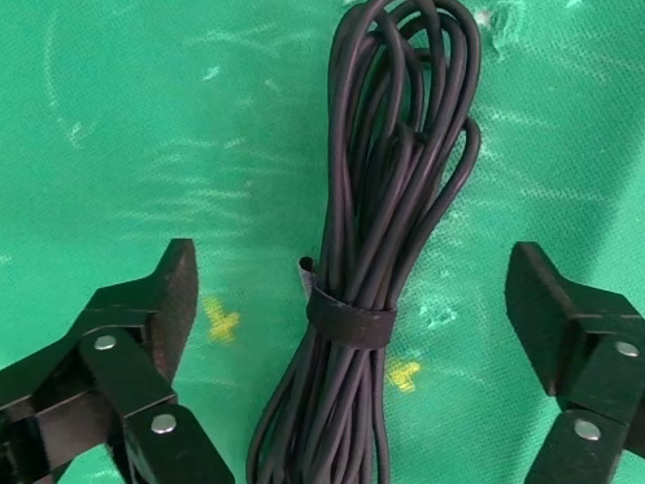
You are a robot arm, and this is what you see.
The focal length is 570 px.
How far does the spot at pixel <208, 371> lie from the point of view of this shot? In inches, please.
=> That's 7.6 inches.
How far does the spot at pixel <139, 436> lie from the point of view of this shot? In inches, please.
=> That's 3.4 inches.
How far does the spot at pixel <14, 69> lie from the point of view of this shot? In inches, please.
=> That's 6.9 inches.
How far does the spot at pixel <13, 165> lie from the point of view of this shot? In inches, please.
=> That's 7.2 inches.
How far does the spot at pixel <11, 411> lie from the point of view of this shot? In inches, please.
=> That's 3.8 inches.
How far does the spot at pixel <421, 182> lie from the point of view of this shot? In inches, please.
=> That's 6.1 inches.
